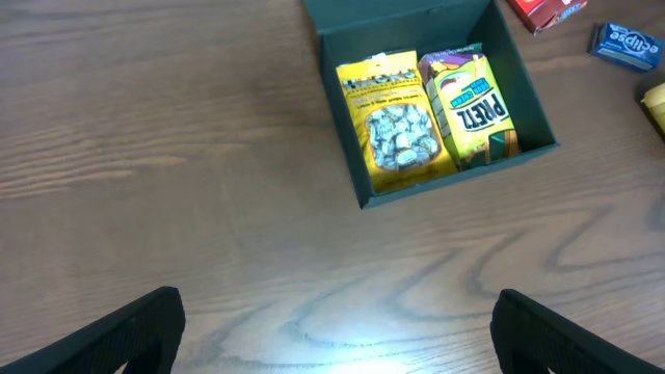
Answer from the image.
| the packet at 470,109 offset from the gripper tips along pointing direction (centimetres) | 31.2 |
| lateral gap from the jaws to the packet at 470,109 (centimetres; use signs: + is right) | 15.3 |
